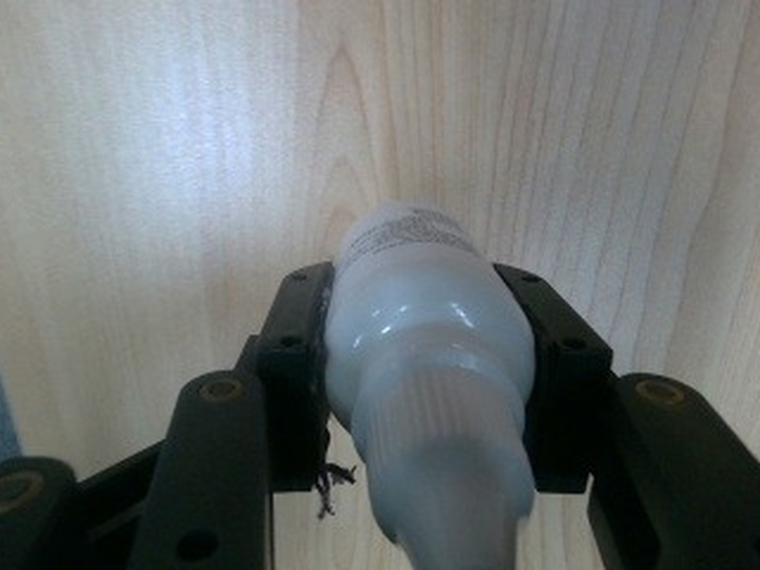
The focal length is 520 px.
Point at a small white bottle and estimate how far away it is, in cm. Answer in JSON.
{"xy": [426, 338], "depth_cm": 7.2}
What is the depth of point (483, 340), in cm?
7.4
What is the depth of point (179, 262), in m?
0.167
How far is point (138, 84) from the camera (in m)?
0.148
